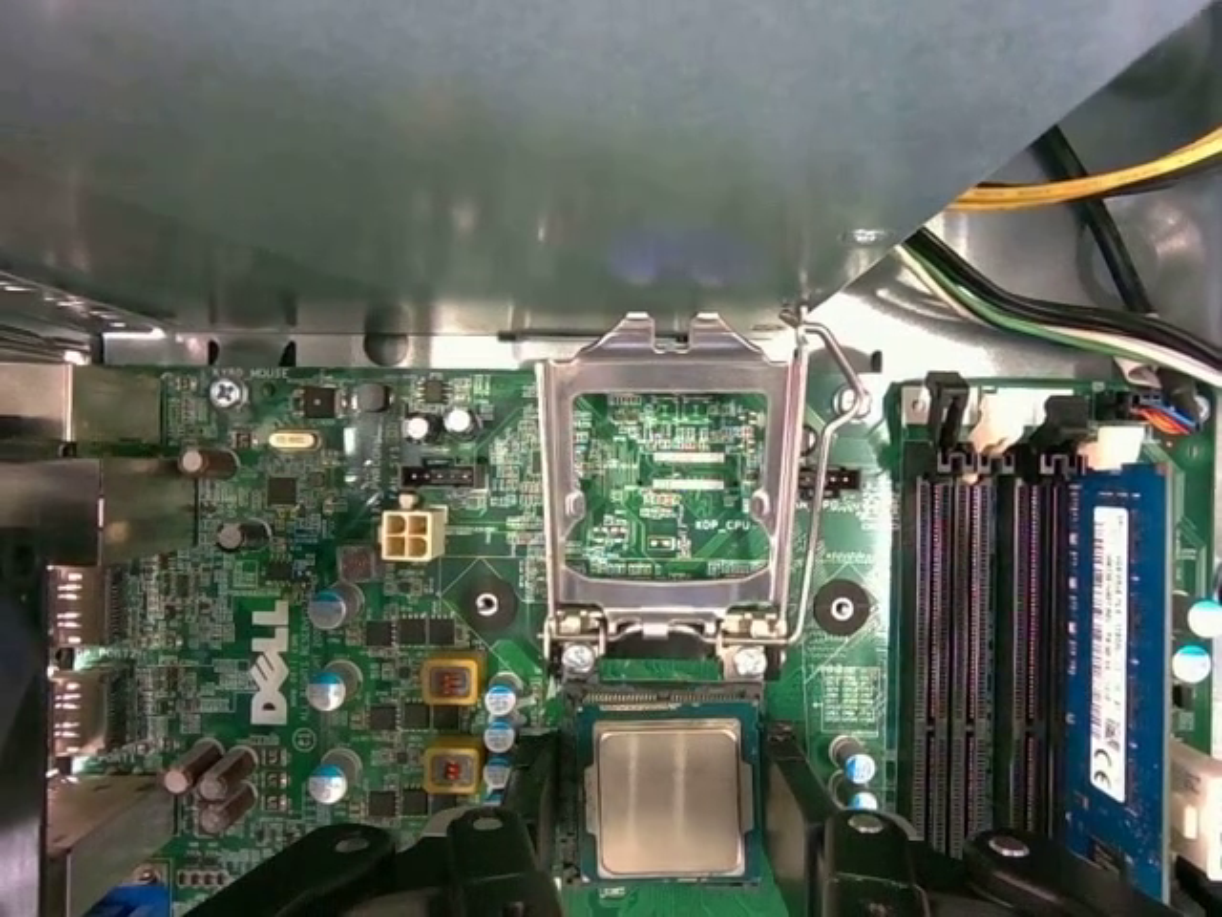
Planning a pinch grasp on the small square silver-topped cpu at pixel [669, 816]: how wide is it? My estimate is 3.3 cm.
Depth to the small square silver-topped cpu at pixel [669, 816], please. 15.3 cm or so.
